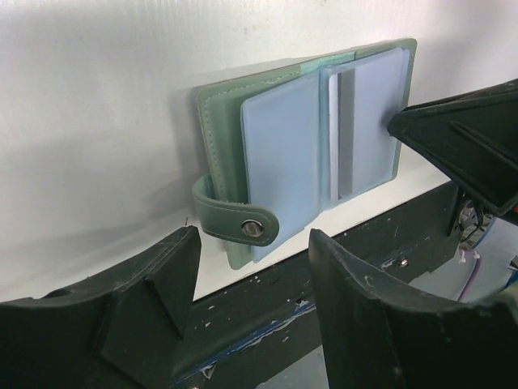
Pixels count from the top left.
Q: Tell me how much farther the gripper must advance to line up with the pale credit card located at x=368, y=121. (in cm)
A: Something like 8.2 centimeters.
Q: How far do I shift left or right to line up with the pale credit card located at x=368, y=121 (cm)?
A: Approximately 7.1 centimeters to the right.
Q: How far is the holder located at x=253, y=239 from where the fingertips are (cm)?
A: The fingertips are 2.1 centimeters from the holder located at x=253, y=239.
